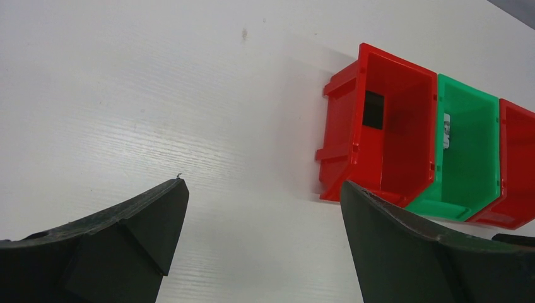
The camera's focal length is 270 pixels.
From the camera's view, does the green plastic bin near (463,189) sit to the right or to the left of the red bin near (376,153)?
right
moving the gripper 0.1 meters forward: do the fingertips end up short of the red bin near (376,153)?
yes
